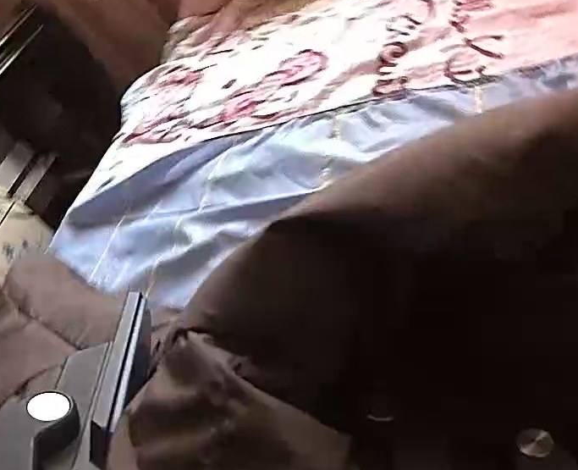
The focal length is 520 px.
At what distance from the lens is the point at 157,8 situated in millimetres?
1561

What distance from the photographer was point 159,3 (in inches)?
61.26

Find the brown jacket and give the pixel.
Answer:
[521,235]

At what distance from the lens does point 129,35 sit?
1.583 metres

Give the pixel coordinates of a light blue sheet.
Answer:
(225, 175)

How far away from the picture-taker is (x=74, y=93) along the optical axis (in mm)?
1807
